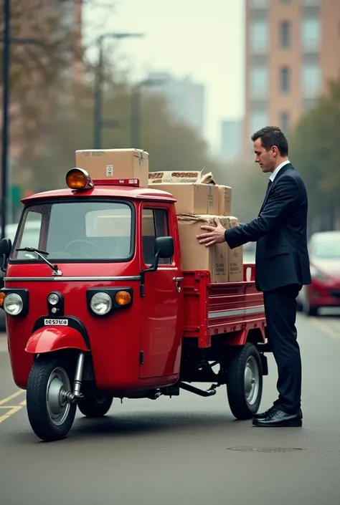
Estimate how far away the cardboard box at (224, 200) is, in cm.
1148.4
